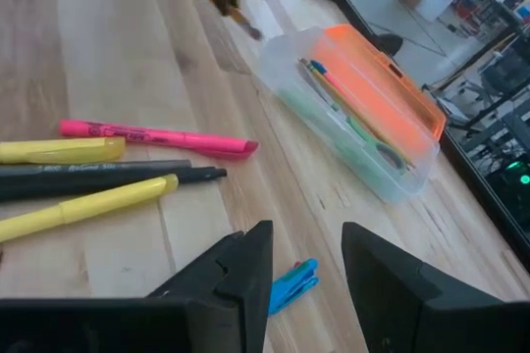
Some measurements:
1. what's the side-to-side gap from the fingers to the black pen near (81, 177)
Left 12.1 centimeters.
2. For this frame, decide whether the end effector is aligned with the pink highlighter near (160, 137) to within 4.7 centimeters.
No.
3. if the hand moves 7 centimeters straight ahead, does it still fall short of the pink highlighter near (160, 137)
Yes.
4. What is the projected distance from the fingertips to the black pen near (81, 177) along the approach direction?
About 7.0 centimeters.
